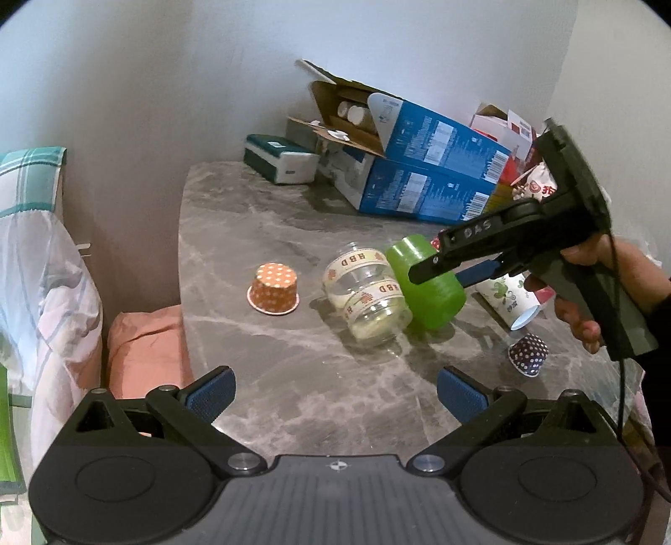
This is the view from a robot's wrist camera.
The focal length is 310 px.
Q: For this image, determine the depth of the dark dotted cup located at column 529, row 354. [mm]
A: 293 millimeters
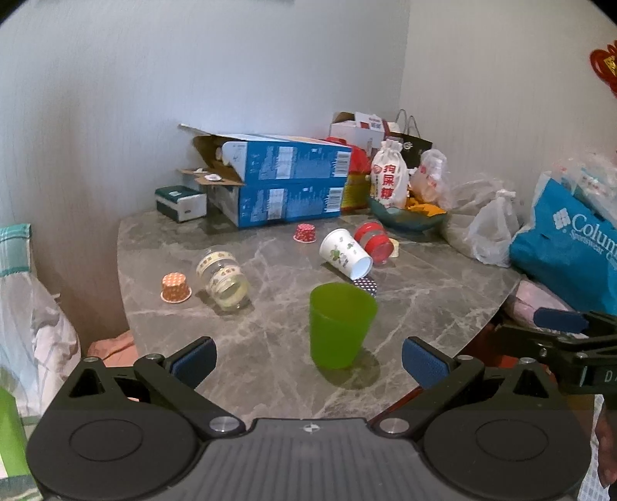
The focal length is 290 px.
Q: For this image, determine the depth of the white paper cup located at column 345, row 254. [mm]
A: 488 millimeters
